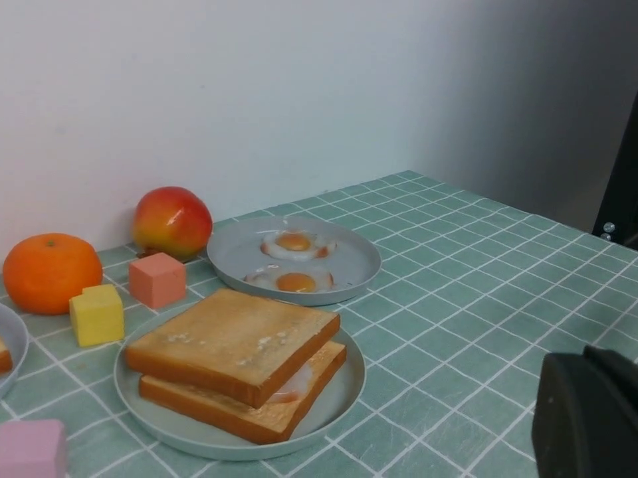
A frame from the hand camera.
I want to know how far pixel <238, 209> is from the camera.
Answer:
75.9 cm
Now find how far pixel <238, 209> is from pixel <345, 346>.
Answer:
31.8 cm
Tell me the distance from the viewpoint to pixel <498, 25>.
Answer:
104.1 cm
How far is pixel <42, 378> from me, looking through this camera?
Answer:
44.5 cm
